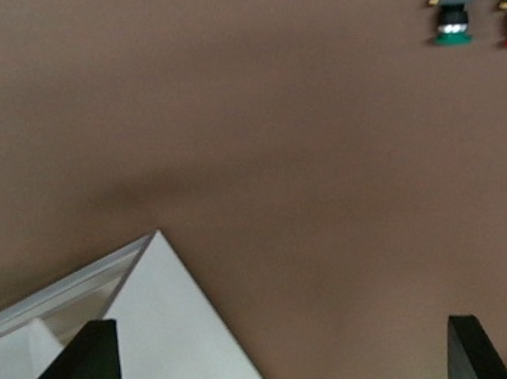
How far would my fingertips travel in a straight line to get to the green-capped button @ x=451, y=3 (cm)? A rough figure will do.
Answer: I'd put it at 43 cm.
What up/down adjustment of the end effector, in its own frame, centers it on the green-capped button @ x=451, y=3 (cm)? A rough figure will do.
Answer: Move the gripper 13 cm up.
